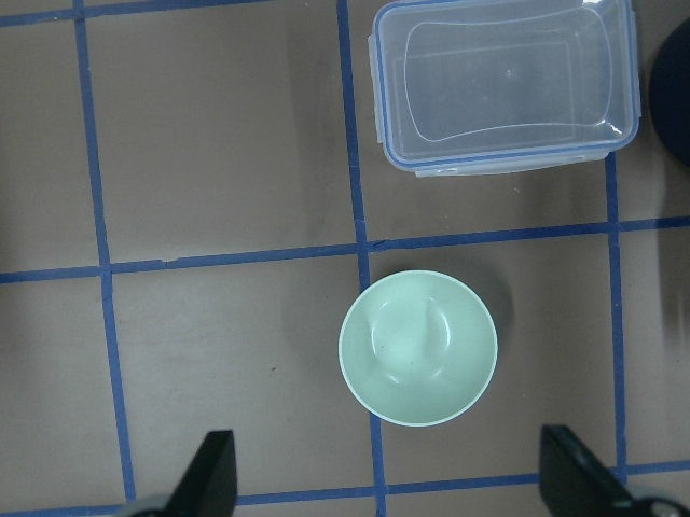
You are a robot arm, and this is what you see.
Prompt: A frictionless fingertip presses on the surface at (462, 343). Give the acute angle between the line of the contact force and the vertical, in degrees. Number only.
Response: 57

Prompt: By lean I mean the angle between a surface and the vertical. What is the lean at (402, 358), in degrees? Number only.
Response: 85

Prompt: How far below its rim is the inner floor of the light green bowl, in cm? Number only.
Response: 4.9

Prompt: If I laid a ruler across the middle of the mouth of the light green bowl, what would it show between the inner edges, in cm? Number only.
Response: 12.6

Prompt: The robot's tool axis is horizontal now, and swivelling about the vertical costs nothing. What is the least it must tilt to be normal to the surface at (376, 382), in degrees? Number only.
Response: 29

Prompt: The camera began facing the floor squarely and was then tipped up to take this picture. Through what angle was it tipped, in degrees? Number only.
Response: 5

